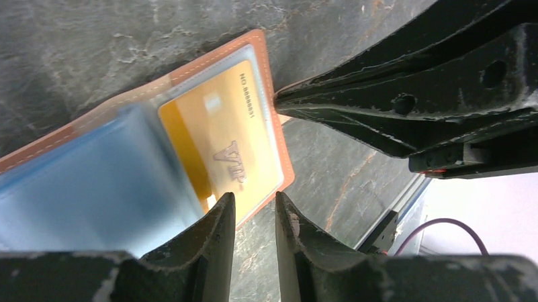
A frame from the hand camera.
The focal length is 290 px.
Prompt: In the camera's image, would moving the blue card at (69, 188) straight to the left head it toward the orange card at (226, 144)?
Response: no

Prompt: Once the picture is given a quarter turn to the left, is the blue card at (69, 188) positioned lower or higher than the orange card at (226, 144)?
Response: lower

